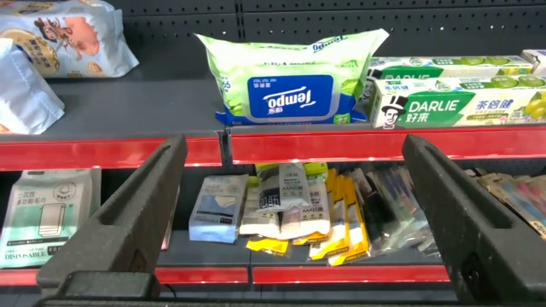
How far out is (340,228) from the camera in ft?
2.135

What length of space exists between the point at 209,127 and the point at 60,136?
0.201 m

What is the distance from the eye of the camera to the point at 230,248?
2.277 ft

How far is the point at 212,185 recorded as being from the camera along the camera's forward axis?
0.777 metres

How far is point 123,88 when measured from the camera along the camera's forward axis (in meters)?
0.465

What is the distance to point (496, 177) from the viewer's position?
2.482 feet

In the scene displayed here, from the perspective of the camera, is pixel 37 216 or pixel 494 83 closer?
pixel 494 83

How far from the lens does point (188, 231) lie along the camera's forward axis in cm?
73.2

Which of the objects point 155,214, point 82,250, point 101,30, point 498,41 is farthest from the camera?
point 498,41

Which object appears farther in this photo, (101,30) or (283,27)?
(283,27)

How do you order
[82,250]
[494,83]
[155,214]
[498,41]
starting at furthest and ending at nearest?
1. [498,41]
2. [494,83]
3. [155,214]
4. [82,250]

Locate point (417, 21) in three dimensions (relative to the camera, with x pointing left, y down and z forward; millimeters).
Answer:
(-288, -266, 558)

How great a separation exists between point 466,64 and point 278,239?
1.664 ft

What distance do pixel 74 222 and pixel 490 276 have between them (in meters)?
0.834

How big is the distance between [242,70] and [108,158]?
8.87 inches

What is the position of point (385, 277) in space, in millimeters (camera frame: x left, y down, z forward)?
(-257, 275, 645)

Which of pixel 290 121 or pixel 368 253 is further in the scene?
pixel 368 253

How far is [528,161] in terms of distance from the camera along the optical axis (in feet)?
2.514

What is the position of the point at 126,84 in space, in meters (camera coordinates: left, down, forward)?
(0.240, -0.119, 0.471)

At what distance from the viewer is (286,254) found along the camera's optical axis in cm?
67.5

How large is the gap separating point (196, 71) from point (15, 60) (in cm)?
23.5

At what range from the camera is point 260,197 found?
71.0 cm

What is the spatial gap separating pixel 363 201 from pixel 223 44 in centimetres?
55.0
